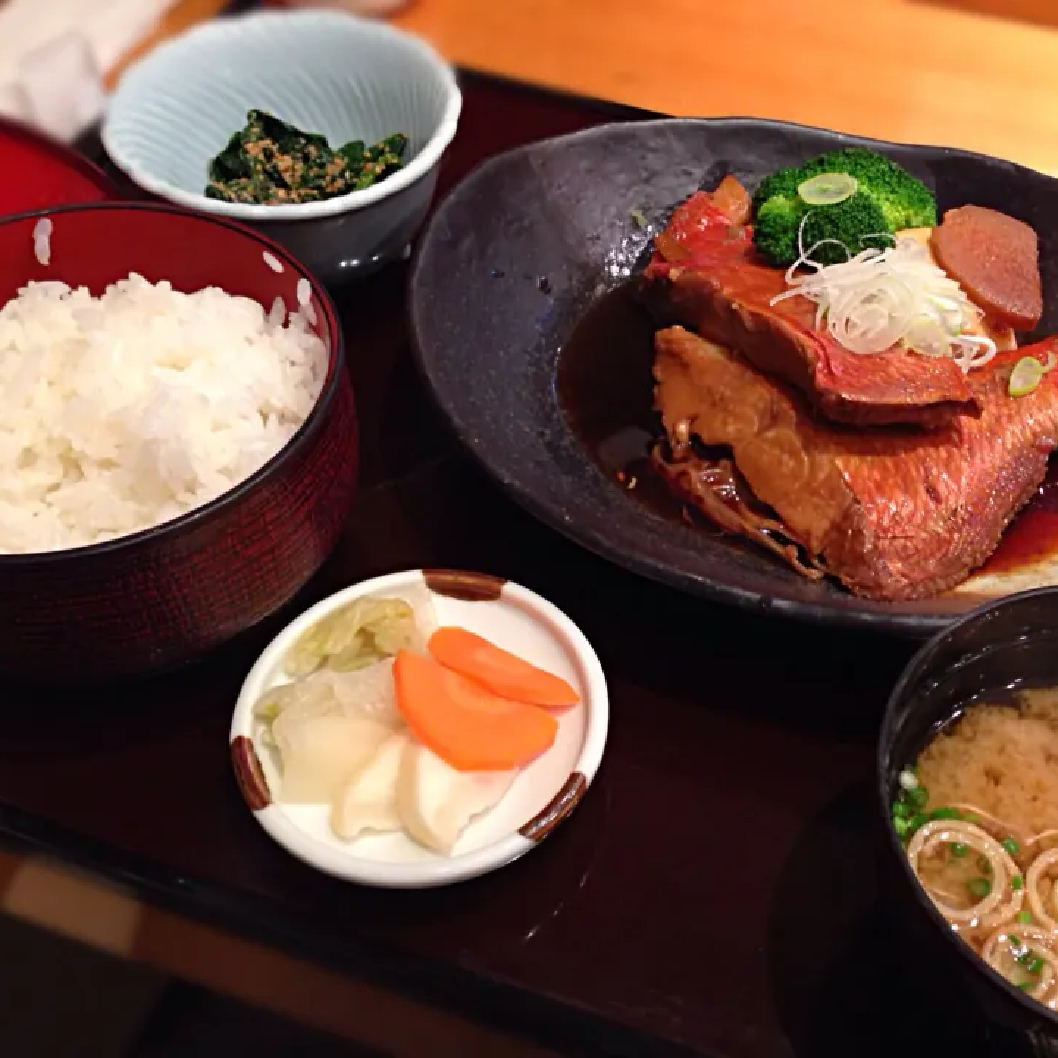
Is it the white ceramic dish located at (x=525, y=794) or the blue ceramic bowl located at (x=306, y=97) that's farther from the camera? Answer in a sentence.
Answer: Between the white ceramic dish located at (x=525, y=794) and the blue ceramic bowl located at (x=306, y=97), the more distant from the lens is the blue ceramic bowl.
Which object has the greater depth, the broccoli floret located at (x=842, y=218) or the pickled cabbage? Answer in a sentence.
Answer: Ranking the broccoli floret located at (x=842, y=218) and the pickled cabbage by depth, the farther comes out as the broccoli floret.
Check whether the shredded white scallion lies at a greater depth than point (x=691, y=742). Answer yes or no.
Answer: Yes
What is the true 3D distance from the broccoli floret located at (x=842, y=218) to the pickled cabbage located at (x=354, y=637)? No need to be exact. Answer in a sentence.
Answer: The broccoli floret located at (x=842, y=218) and the pickled cabbage located at (x=354, y=637) are 21 cm apart.
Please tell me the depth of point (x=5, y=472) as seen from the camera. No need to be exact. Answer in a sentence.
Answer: Judging by eye, point (x=5, y=472) is 39 cm from the camera.
